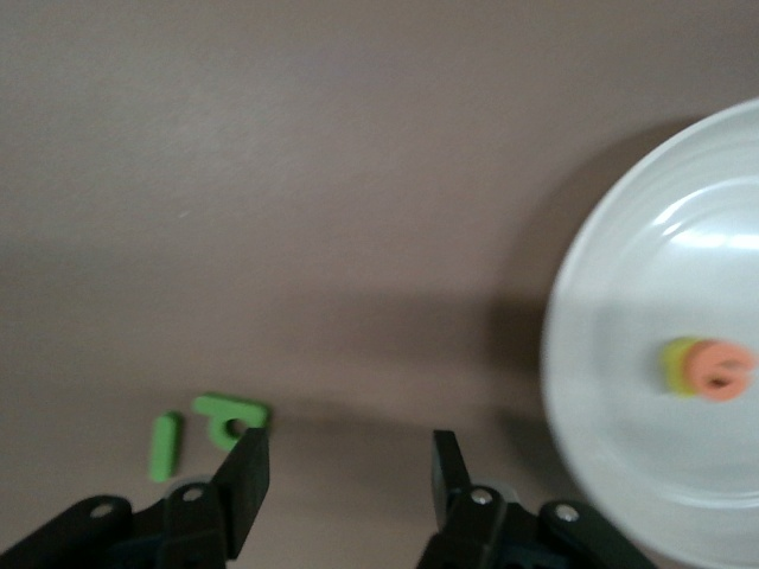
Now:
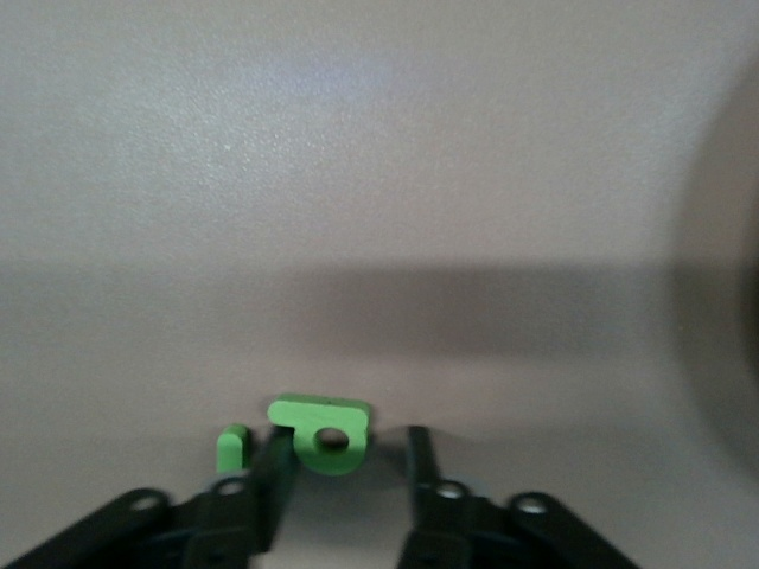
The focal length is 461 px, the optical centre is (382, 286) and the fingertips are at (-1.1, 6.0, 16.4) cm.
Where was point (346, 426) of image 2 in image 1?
[249, 418]
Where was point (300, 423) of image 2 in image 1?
[215, 414]
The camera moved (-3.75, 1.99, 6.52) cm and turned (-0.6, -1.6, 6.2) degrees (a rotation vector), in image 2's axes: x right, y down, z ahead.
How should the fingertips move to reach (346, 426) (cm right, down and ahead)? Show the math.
Match in image 1: (249, 418)
Lens distortion: small
With the camera's turn undone = (249, 418) rotated by (0.6, 1.6, -6.2) degrees = (278, 425)
Parallax in x = 278 - 346 = -68 px
Pixels from centre = 278 - 382 = -104 px
Depth = (focal length · move right - pixels from centre · move ahead) / parallax = (461 · (-3.75) - (-104) · 6.52) / (-68) = (-1728.75 - (-678.08)) / (-68) = -1050.67 / (-68) = 15.5 cm
Right of the camera = (x - centre x) · depth / focal length = (346 - 382) · 15.5 / 461 = -1.2 cm
Down from the camera = (y - centre y) · depth / focal length = (426 - 286) · 15.5 / 461 = 4.7 cm
Offset = (right, down, depth) - fingertips = (-1.2, 4.7, 15.5) - (-1.1, 6.0, 16.4) = (-0.1, -1.3, -0.9) cm
Would the fingertips close on that exact spot? maybe
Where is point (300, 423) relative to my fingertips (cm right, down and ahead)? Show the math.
Match in image 1: (215, 414)
Lens distortion: small
With the camera's turn undone = (215, 414) rotated by (0.6, 1.6, -6.2) degrees = (244, 424)
Parallax in x = 244 - 300 = -56 px
Pixels from centre = 244 - 382 = -138 px
Depth = (focal length · move right - pixels from centre · move ahead) / parallax = (461 · (-3.75) - (-138) · 6.52) / (-56) = (-1728.75 - (-899.76)) / (-56) = -828.99 / (-56) = 14.8 cm
Right of the camera = (x - centre x) · depth / focal length = (300 - 382) · 14.8 / 461 = -2.6 cm
Down from the camera = (y - centre y) · depth / focal length = (423 - 286) · 14.8 / 461 = 4.4 cm
Offset = (right, down, depth) - fingertips = (-2.6, 4.4, 14.8) - (-1.1, 6.0, 16.4) = (-1.5, -1.6, -1.6) cm
Would the fingertips close on that exact spot? maybe
